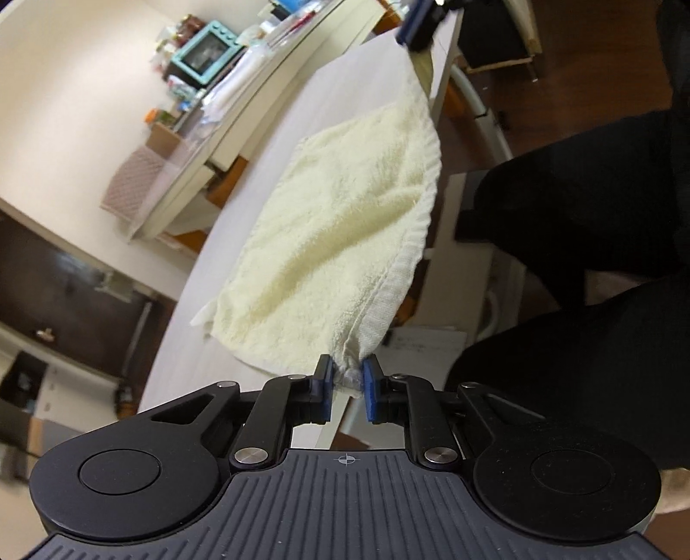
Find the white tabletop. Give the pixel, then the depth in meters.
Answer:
[258,181], 0.451 meters

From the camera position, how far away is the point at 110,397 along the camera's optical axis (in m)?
2.360

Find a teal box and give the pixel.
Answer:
(207, 54)

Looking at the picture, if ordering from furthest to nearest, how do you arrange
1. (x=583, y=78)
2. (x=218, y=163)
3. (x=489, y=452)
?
(x=583, y=78) → (x=218, y=163) → (x=489, y=452)

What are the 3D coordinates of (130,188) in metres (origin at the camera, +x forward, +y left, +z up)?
(1.446, 1.195, 0.534)

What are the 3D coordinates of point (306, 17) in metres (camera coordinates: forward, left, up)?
(0.613, 0.098, 0.685)

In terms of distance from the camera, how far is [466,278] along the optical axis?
642mm

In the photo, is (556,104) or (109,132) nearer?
(556,104)

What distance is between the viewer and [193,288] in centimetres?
44.0

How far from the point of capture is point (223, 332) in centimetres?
30.9

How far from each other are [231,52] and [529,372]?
2.213 meters

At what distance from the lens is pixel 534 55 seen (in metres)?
1.053

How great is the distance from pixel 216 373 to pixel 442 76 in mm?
381

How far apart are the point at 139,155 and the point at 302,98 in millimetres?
1502

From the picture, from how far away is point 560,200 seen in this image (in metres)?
0.304

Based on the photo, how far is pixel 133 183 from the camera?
4.785 ft

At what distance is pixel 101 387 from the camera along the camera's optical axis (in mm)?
2431

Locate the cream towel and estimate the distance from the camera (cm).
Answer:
[340,224], 24.6 cm

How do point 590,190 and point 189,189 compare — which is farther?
point 189,189

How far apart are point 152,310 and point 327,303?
10.513ft
